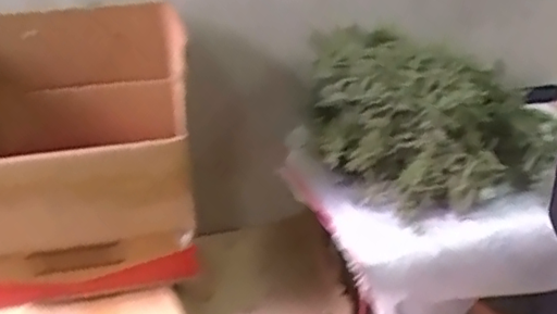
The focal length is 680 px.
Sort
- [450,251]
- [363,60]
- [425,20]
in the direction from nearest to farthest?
[450,251] → [363,60] → [425,20]

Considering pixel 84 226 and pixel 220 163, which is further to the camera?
pixel 220 163

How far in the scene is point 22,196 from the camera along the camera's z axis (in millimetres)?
1057

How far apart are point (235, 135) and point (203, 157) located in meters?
0.11

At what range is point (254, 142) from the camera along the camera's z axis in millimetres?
1476

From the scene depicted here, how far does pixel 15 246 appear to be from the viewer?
1.09 metres

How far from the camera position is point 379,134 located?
109.5 cm

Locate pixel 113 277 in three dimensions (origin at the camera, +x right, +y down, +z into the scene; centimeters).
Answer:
(-27.2, 19.9, 111.6)

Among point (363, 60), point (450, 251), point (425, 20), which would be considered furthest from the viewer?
point (425, 20)

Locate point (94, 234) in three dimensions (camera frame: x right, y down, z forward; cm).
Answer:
(-29.1, 12.2, 106.9)

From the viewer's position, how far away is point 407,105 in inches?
43.39

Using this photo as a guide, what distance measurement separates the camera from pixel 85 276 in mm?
1094

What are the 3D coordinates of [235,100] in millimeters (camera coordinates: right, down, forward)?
(-89, -118, 1404)

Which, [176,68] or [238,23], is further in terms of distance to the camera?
[238,23]

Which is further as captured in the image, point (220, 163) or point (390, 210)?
point (220, 163)

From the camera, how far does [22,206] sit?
1062 millimetres

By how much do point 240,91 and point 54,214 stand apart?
0.50 metres

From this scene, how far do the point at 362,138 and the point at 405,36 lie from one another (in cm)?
31.1

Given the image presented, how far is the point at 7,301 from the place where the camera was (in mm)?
1101

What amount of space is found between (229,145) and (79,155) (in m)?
0.43

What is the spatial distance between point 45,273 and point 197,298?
318 millimetres

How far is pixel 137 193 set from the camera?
1.05 m

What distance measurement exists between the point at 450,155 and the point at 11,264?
71.8cm
